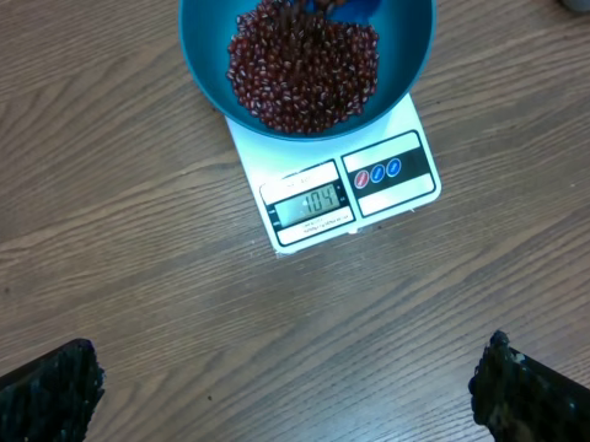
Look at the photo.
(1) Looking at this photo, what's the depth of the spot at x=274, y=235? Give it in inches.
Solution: Roughly 13.3 inches
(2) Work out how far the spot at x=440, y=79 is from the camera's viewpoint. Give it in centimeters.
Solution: Roughly 35.8 centimeters
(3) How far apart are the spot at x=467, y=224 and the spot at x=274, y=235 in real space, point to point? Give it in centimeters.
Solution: Roughly 17.1 centimeters
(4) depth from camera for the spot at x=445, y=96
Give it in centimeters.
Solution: Roughly 35.7 centimeters
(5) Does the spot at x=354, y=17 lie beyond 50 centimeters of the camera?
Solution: No
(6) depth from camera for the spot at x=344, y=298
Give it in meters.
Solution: Roughly 0.351 meters
